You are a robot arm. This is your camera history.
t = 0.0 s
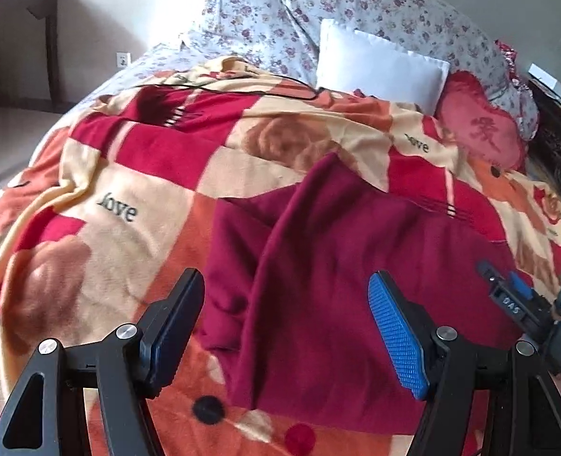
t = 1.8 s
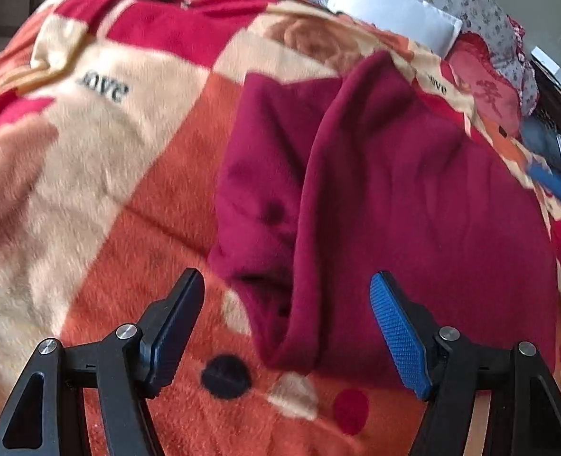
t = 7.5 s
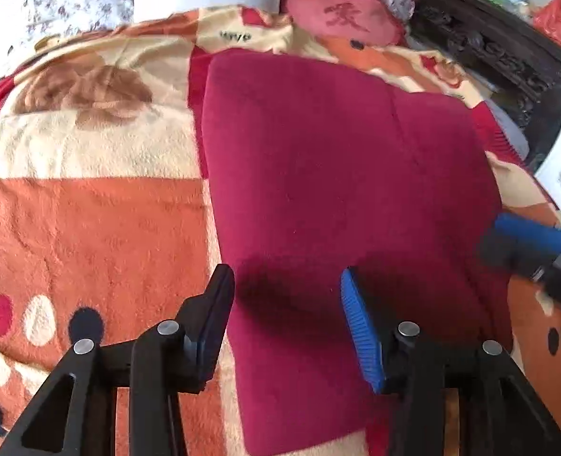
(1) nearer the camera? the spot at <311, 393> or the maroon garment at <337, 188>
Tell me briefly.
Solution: The spot at <311, 393> is the nearer one.
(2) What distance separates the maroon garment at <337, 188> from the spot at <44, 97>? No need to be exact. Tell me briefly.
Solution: ~33 cm
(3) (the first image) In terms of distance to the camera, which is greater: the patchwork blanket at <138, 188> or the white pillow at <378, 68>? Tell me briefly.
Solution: The white pillow is further.
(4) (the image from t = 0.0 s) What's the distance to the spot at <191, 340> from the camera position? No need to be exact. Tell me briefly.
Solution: The spot at <191, 340> sits about 24 cm away.
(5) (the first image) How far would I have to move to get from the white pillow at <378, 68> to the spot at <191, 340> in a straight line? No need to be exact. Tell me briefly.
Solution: I get 75 cm.
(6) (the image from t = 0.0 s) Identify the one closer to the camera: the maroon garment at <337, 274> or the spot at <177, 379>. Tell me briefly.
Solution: That would be the spot at <177, 379>.
